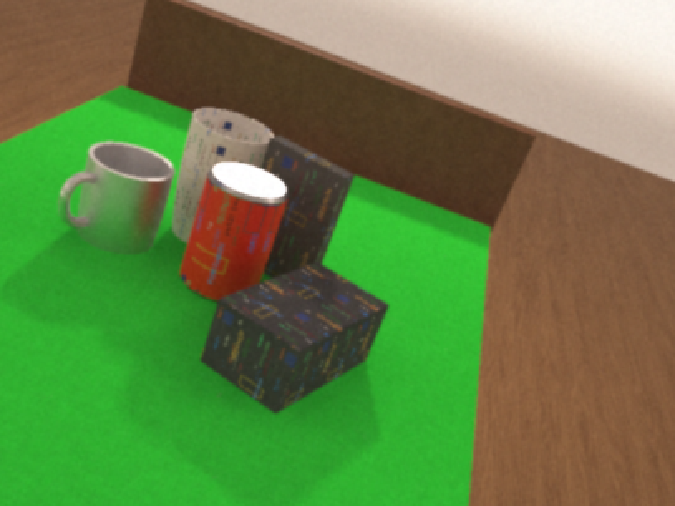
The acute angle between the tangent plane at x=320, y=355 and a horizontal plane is 90°.
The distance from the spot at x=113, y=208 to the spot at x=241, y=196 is 5 inches.
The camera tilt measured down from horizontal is 23°.
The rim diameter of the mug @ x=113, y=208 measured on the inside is 3 inches.
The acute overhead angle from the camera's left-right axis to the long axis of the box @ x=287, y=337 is 57°.
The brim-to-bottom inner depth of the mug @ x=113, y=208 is 3 inches.
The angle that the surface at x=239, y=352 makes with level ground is 90°.
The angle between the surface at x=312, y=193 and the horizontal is 90°.
